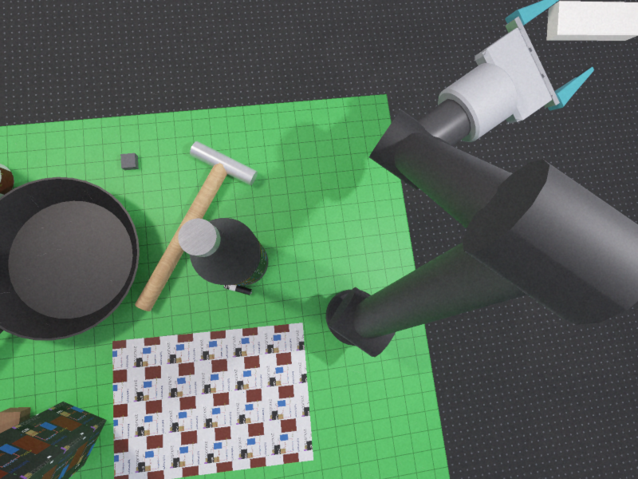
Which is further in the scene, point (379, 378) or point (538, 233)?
point (379, 378)

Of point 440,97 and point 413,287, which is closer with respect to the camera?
point 413,287

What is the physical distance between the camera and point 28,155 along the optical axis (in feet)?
1.889

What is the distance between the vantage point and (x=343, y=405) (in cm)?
56.4

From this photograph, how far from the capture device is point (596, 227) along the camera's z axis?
0.174 meters

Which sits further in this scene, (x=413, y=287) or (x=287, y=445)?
(x=287, y=445)

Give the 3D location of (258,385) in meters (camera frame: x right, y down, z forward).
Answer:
(-0.095, 0.231, 0.557)

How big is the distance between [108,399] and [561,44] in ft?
7.205

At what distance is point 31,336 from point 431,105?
5.220 feet

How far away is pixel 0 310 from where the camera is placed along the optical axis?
0.513m

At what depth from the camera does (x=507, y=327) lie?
147.2 cm

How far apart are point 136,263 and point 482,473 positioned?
1540 mm

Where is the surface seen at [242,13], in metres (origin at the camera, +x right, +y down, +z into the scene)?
(-0.341, -0.998, 1.561)

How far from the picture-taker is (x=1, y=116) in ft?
4.657

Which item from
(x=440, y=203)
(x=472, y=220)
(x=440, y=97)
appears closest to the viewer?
(x=472, y=220)

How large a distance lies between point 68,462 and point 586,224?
0.621m

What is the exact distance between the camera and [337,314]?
1.584ft

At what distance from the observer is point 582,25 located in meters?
0.419

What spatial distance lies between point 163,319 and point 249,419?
206mm

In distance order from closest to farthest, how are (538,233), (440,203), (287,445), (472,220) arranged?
(538,233) < (472,220) < (440,203) < (287,445)

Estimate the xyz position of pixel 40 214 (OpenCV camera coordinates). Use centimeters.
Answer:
(-44.4, -4.0, 56.1)

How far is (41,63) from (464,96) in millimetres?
1784

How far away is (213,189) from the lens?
0.570 meters
